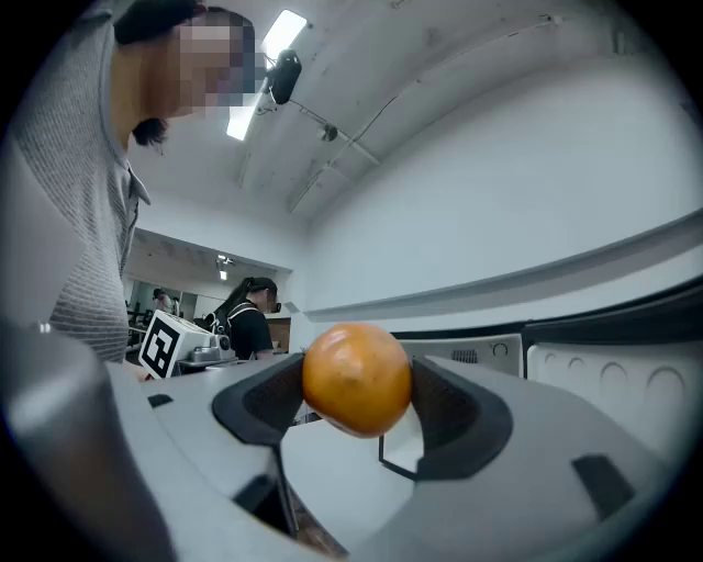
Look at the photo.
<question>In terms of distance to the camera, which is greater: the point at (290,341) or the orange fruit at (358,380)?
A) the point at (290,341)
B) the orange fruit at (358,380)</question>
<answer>A) the point at (290,341)</answer>
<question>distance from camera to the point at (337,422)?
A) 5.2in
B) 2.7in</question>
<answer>B) 2.7in</answer>
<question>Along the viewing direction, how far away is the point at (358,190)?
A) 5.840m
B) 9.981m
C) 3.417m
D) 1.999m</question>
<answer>D) 1.999m</answer>
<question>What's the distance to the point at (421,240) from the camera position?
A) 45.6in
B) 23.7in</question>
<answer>A) 45.6in</answer>
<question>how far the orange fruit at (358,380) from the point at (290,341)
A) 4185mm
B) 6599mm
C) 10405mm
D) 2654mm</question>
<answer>D) 2654mm</answer>
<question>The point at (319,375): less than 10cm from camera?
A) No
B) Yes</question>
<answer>B) Yes</answer>
